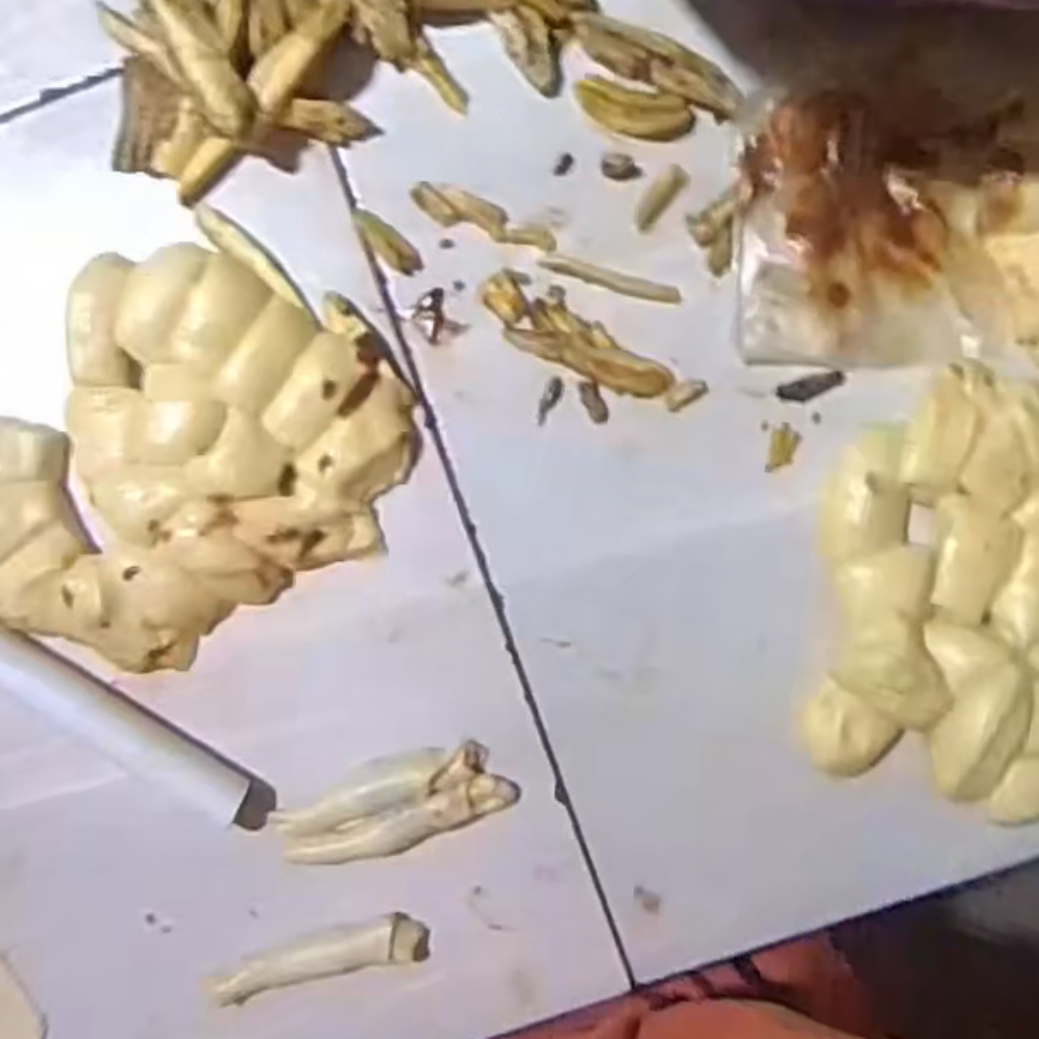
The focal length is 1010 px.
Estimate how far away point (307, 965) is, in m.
0.474
